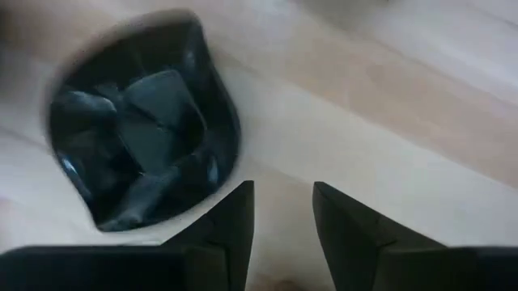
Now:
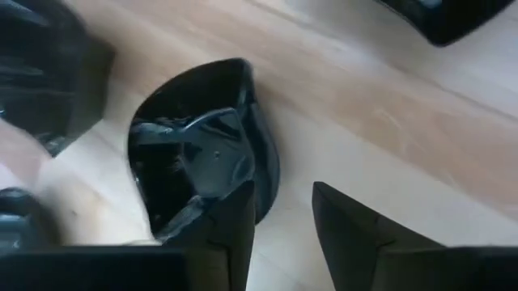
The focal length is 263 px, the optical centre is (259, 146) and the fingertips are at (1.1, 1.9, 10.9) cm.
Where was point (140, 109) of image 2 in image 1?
[69, 75]
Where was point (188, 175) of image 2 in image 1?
[128, 150]
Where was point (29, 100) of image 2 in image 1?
out of view
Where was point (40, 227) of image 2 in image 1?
out of view
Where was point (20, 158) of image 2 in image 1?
out of view
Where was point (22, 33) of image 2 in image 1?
out of view
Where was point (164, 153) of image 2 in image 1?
[99, 127]
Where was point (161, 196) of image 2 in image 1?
[101, 178]
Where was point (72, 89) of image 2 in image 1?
out of view
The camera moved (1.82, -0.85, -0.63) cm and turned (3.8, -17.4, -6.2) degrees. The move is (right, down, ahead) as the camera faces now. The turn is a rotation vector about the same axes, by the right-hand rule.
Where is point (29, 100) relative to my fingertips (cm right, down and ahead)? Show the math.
Same point in image 1: out of view, so can't triangulate
Depth ≈ 15.2 cm
Right of the camera ≈ -13.5 cm
Down from the camera ≈ -2.7 cm
Offset = (right, down, depth) − fingertips = (-13.5, -2.7, 15.2) − (1.1, 1.9, 10.9) = (-14.6, -4.6, 4.3) cm
Would the fingertips close on that exact spot? no
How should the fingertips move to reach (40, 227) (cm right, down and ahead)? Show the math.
Same point in image 1: out of view, so can't triangulate
Depth ≈ 21.5 cm
Right of the camera ≈ -18.2 cm
Down from the camera ≈ 6.7 cm
Offset = (right, down, depth) − fingertips = (-18.2, 6.7, 21.5) − (1.1, 1.9, 10.9) = (-19.3, 4.8, 10.6) cm
Would the fingertips close on that exact spot? no
